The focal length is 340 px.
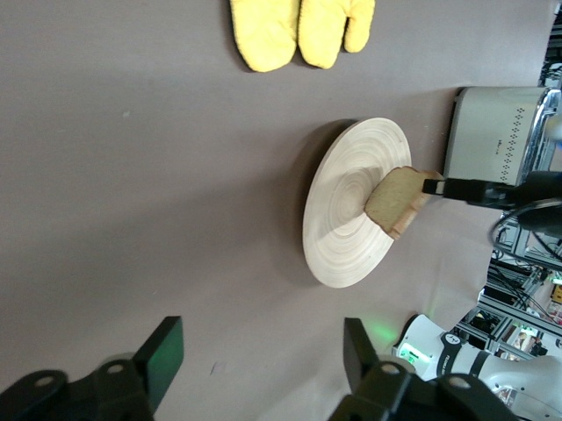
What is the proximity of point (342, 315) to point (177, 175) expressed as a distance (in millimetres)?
492

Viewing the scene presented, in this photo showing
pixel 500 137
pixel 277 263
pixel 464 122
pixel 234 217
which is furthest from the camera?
pixel 464 122

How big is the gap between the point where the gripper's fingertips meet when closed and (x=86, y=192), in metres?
0.25

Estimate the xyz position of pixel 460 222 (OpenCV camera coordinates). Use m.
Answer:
(0.560, 0.025, 1.073)

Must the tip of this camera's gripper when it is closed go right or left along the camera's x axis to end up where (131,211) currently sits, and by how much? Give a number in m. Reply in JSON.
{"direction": "left", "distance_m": 0.151}

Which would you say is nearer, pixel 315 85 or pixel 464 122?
pixel 315 85

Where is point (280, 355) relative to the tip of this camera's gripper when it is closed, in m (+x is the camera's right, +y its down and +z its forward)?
(0.005, 0.192, 0.446)

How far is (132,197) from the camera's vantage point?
1.165ft

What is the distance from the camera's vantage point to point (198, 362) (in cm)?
48.1

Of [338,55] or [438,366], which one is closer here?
[338,55]

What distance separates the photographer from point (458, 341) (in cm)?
93.3

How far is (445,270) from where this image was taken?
1.10 metres

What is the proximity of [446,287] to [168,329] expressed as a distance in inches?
47.15

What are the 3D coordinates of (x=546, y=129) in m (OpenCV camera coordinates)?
(0.574, -0.186, 0.736)

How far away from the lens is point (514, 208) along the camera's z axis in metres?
0.45

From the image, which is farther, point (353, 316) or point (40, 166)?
point (353, 316)

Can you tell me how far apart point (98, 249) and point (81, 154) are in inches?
3.83

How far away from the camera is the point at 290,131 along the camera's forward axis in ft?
1.57

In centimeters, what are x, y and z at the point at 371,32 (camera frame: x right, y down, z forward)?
(14.0, -29.1, 53.8)

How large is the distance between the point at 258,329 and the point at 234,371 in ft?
0.25

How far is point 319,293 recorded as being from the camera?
0.64m

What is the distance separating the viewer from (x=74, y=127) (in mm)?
303

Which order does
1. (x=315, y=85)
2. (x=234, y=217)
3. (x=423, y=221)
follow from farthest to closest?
(x=423, y=221) → (x=315, y=85) → (x=234, y=217)

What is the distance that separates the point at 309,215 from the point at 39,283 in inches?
13.45

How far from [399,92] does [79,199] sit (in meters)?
0.56

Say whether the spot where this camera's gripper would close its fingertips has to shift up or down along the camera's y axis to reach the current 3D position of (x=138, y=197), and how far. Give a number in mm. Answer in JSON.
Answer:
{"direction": "up", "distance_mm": 80}

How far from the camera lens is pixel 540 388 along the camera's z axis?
77.3 cm
